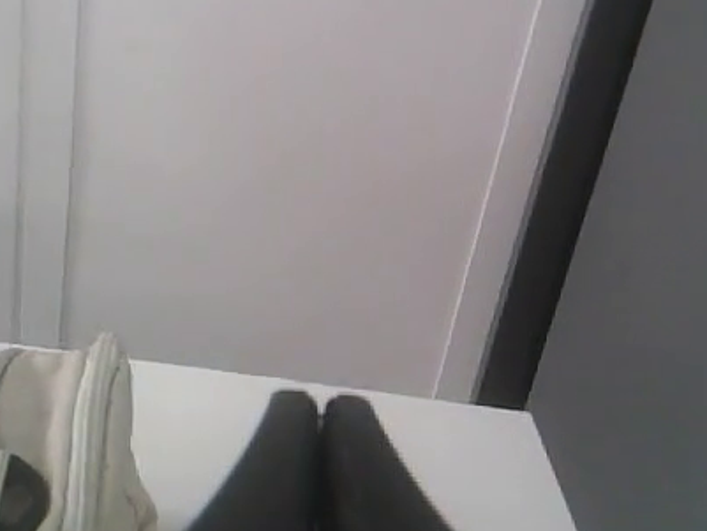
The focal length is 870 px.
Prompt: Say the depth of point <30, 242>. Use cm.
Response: about 108.1 centimetres

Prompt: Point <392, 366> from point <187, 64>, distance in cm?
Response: about 48.3 centimetres

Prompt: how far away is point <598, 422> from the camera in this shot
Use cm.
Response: about 113.5 centimetres

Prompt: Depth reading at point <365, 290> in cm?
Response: about 113.2 centimetres

